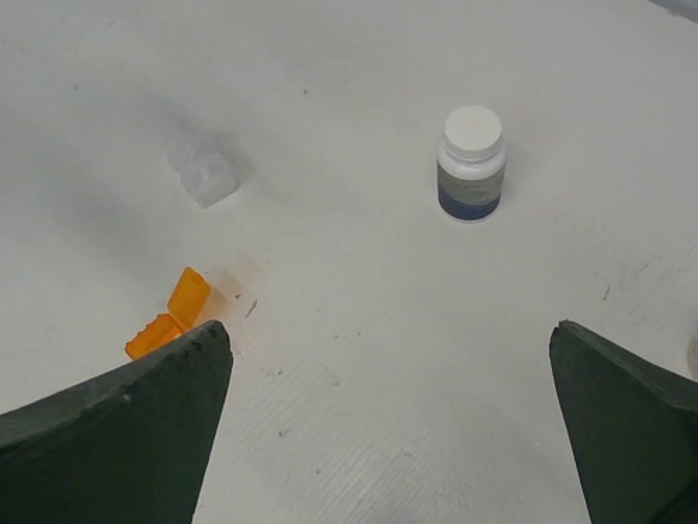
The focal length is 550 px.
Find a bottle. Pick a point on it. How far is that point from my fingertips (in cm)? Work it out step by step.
Where the fingertips would meet: pixel (391, 332), depth ~ 14.9 cm
Bottle: pixel (471, 145), depth ~ 36.0 cm
Forward = object depth - fingertip depth = 36.0 - 14.9 = 21.1 cm
Right of the fingertips ~ 5.0 cm
Down from the fingertips ~ -9.8 cm
Distance = sqrt(forward**2 + right**2 + down**2) = sqrt(21.1**2 + 5.0**2 + (-9.8)**2) = 23.8 cm
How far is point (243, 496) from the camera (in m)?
0.358
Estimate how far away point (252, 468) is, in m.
0.366
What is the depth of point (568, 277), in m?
0.406
